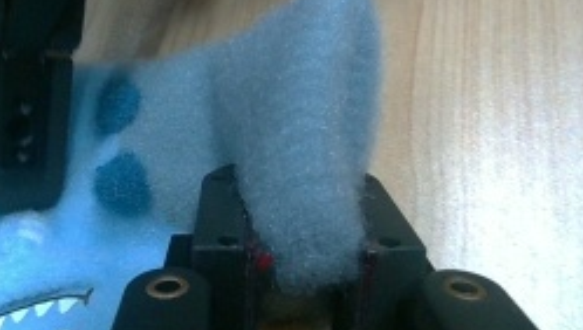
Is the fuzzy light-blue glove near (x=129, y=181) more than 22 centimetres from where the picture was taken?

no

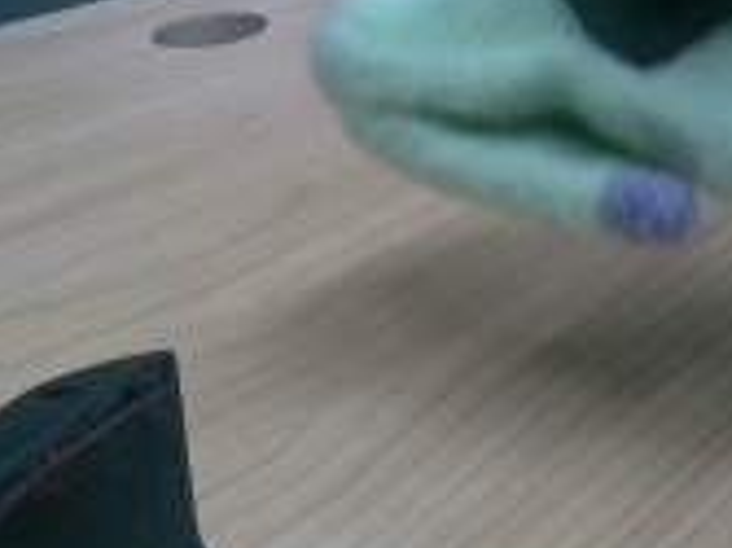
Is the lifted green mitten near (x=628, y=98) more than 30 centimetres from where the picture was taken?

no

